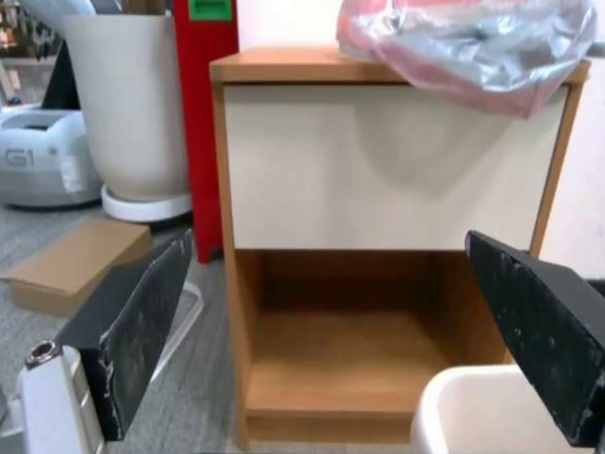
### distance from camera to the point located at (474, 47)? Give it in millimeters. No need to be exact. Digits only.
273

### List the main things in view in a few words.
Wooden cabinet, plastic bag, cardboard box, large pale pot, white container, gripper fingers

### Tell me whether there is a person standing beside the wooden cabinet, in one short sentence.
No, there is no person beside the cabinet.

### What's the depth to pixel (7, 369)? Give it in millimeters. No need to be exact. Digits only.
627

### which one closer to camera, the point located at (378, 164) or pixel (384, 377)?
point located at (378, 164)

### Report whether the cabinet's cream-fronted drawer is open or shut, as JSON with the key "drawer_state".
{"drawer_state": "shut"}

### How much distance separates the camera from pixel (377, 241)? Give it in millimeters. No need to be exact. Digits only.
392

